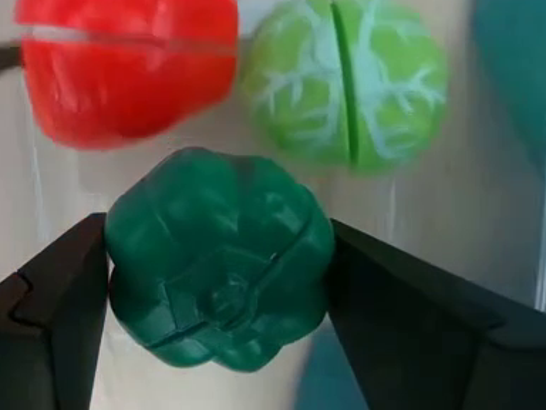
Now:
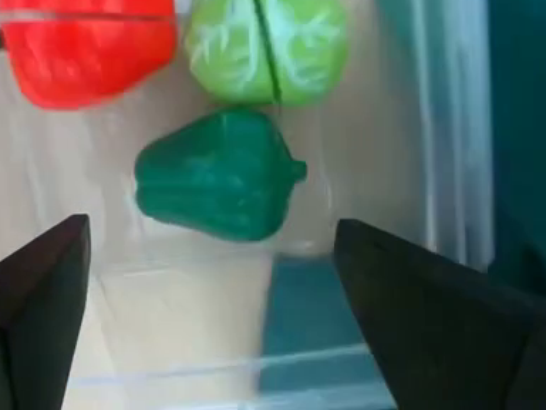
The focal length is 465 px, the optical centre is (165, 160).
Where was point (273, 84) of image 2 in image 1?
[351, 148]
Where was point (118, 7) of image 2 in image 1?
[168, 31]
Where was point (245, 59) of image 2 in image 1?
[321, 117]
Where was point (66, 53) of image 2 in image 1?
[98, 82]
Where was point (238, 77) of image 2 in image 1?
[309, 138]
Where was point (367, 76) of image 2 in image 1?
[445, 136]
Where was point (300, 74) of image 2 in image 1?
[387, 143]
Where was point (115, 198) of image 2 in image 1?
hidden
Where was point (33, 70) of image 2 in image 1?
[54, 101]
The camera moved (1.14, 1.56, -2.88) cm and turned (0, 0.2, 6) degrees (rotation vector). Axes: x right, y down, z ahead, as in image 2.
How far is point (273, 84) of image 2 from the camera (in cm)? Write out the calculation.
Same point in image 1: (351, 148)
Lens distortion: small
Corrected for the turn = (351, 148) rotated by (0, -0.2, -6) degrees = (347, 129)
Disparity in x = 347 - 273 = 74 px
Pixels from centre = 347 - 165 = 182 px
Depth = (focal length * move right - pixels from centre * move ahead) / disparity = (465 * 1.14 - 182 * (-2.88)) / 74 = (530.1 - (-524.16)) / 74 = 1054.26 / 74 = 14.2 cm
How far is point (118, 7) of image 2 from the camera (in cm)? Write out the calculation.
Same point in image 1: (168, 31)
Lens distortion: small
Corrected for the turn = (168, 31) rotated by (0, -0.2, -6) degrees = (153, 31)
Disparity in x = 153 - 118 = 35 px
Pixels from centre = 153 - 165 = -12 px
Depth = (focal length * move right - pixels from centre * move ahead) / disparity = (465 * 1.14 - (-12) * (-2.88)) / 35 = (530.1 - 34.56) / 35 = 495.54 / 35 = 14.2 cm
